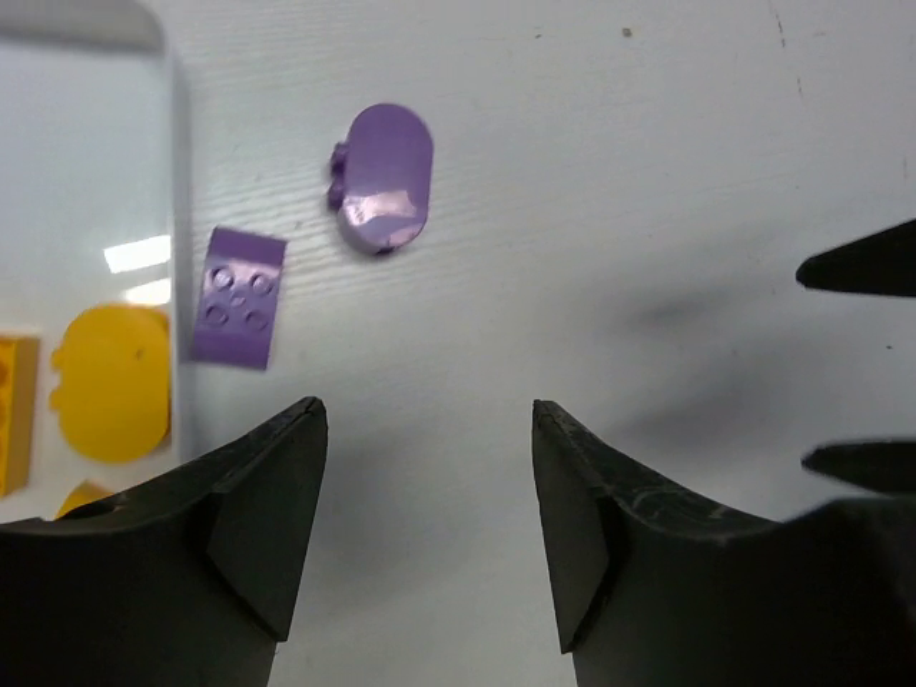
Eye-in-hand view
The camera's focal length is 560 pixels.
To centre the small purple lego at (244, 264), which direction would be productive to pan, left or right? Left
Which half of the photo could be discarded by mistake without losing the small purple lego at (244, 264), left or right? Right
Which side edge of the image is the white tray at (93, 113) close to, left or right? Left
